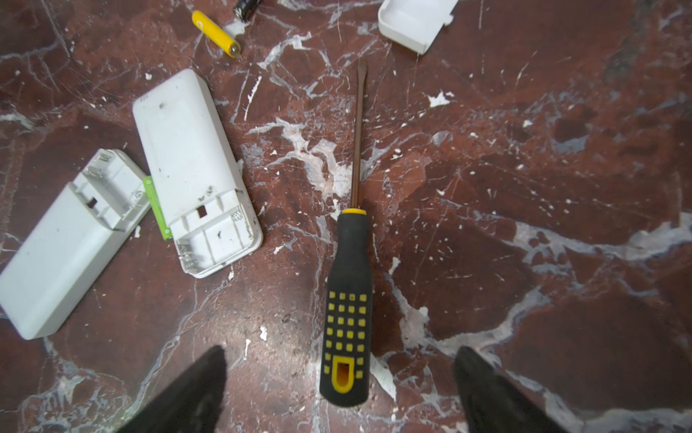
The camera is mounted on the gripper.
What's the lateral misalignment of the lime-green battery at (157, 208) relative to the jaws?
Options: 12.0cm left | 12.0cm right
12.0cm left
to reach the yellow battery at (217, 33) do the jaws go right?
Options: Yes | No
No
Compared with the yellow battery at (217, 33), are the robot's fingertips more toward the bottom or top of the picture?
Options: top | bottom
bottom
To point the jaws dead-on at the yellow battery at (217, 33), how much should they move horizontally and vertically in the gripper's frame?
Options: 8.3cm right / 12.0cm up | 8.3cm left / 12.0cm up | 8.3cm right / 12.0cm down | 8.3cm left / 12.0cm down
8.3cm left / 12.0cm up
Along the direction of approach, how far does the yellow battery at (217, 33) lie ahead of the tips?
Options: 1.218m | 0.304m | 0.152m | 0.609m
0.152m
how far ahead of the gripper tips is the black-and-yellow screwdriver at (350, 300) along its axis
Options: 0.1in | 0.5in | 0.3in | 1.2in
1.2in
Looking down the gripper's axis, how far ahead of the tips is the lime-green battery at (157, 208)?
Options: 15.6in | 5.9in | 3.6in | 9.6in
3.6in
